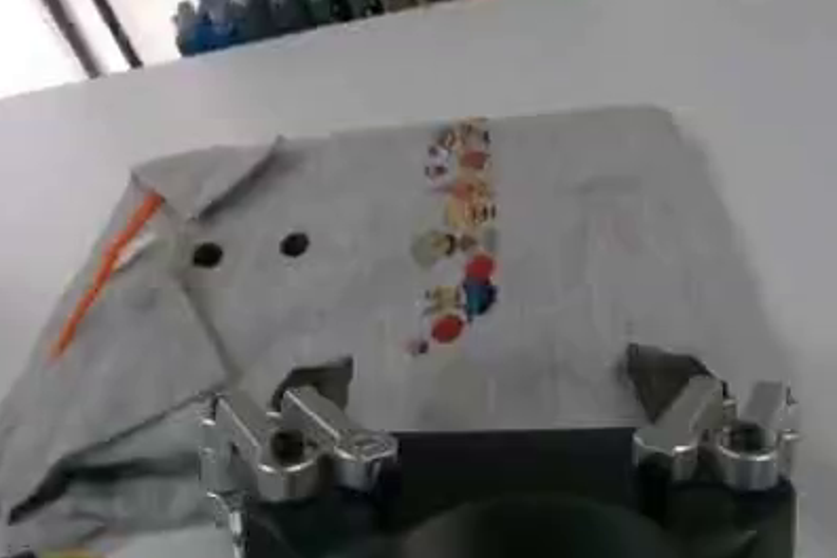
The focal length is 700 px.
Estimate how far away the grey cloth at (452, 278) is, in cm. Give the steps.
Physical span ≈ 32.3 cm
Opposite edges: (22, 375), (724, 218)
Span in the image = √((724 − 22)² + (375 − 218)²) = 719 px
Depth = focal length × physical span ÷ span in the image = 700 × 32.3 ÷ 719 = 31.4 cm
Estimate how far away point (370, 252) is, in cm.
33.4
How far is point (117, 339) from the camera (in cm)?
31.7
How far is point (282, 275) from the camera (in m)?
0.333
